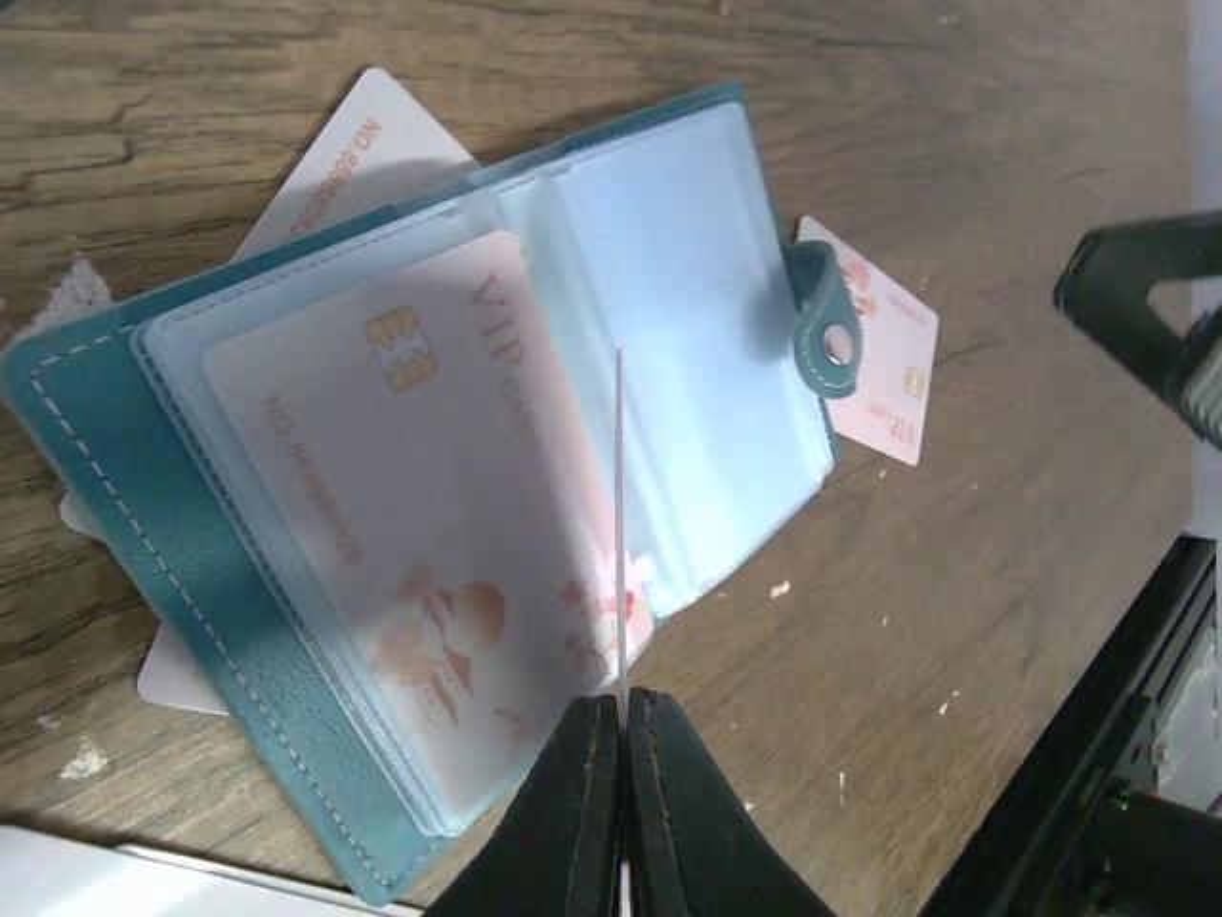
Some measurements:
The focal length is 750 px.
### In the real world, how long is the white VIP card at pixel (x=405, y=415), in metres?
0.086 m

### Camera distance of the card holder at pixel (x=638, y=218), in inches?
5.9 in

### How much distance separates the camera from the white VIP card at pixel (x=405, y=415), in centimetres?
11.6 cm

